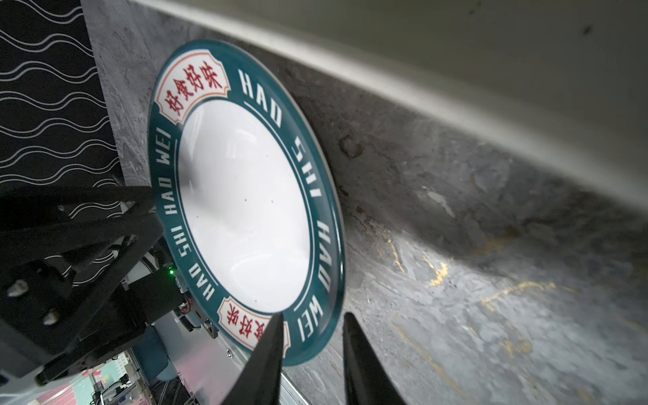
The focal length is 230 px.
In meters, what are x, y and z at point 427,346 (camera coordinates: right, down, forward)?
(0.064, 0.079, 0.127)

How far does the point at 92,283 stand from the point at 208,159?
95 mm

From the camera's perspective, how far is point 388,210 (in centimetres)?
11.9

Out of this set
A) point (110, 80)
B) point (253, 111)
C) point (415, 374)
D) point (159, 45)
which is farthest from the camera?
point (110, 80)

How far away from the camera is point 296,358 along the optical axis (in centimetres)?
12.3

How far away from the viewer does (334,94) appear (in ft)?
0.391

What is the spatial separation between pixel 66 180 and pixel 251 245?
1.724 ft

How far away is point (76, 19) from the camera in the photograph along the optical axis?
0.371 m

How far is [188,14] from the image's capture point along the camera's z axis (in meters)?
0.177

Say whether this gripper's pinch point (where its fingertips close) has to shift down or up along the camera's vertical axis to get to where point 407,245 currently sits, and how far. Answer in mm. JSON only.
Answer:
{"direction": "up", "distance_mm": 27}

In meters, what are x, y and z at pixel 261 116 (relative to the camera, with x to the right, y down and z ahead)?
(-0.025, -0.036, 0.109)

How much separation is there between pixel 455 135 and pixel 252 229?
0.120 metres

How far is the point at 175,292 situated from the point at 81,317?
0.237m

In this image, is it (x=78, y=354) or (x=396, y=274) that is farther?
(x=78, y=354)

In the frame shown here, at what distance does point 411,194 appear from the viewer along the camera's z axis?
10.9cm

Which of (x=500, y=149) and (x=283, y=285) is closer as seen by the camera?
(x=500, y=149)

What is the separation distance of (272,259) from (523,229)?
12.2cm

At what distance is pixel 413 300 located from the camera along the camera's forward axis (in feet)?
0.409

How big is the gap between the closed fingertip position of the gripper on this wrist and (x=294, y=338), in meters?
0.043

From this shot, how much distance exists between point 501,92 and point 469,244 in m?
0.058

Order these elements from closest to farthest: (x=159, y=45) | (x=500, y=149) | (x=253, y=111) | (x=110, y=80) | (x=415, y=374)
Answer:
(x=500, y=149)
(x=253, y=111)
(x=415, y=374)
(x=159, y=45)
(x=110, y=80)

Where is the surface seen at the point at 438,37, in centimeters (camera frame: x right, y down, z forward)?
(4.7, -5.6, 8.5)

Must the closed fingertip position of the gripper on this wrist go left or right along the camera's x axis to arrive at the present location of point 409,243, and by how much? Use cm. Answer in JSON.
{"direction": "right", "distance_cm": 5.1}

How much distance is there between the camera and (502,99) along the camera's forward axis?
0.080 meters

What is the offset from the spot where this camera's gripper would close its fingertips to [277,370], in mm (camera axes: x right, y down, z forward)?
(-12, 7, -14)

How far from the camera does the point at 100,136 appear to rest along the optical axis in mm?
453

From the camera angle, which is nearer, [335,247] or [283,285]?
[335,247]
